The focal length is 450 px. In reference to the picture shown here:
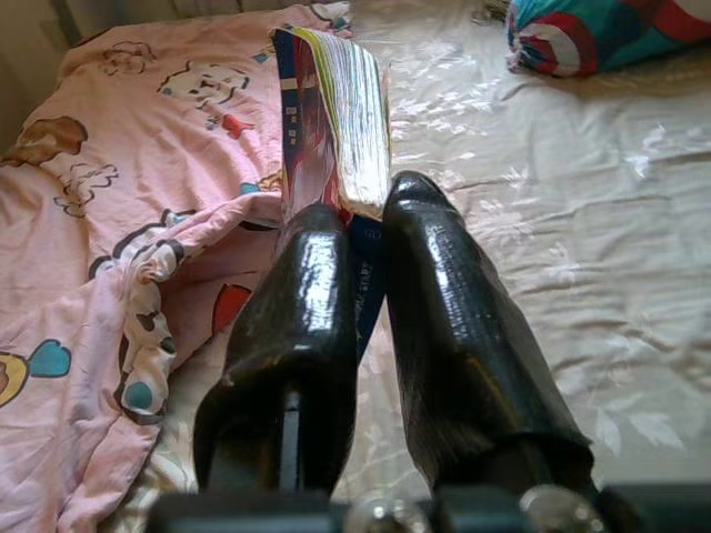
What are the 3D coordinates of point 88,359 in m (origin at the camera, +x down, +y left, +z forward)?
(0.093, 0.255, 0.429)

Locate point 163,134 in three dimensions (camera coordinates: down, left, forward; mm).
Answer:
(-225, 325, 769)

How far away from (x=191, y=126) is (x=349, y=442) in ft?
2.621

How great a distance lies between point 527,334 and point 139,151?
2.596 feet

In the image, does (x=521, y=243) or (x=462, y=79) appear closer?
(x=521, y=243)

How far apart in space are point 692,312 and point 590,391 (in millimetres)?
163

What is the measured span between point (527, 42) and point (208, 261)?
711mm

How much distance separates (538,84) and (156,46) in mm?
837

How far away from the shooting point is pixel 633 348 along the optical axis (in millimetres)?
447

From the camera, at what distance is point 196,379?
45.6 centimetres

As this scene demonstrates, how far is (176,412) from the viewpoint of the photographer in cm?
43.2

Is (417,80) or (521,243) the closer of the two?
(521,243)

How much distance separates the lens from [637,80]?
796 mm

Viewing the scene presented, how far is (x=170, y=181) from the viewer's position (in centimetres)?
67.4

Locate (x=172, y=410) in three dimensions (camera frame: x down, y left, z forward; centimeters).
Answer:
(14.4, 17.5, 43.4)

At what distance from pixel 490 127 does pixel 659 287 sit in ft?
1.242

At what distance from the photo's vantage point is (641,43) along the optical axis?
2.525ft

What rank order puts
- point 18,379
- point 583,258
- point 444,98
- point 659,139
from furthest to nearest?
point 444,98, point 659,139, point 583,258, point 18,379

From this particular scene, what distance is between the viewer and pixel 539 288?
512mm

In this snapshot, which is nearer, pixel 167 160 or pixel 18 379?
pixel 18 379

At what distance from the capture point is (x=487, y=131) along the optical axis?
0.740 meters

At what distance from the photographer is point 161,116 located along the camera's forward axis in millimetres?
815

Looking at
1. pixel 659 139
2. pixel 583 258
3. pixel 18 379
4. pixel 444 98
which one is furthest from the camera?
pixel 444 98
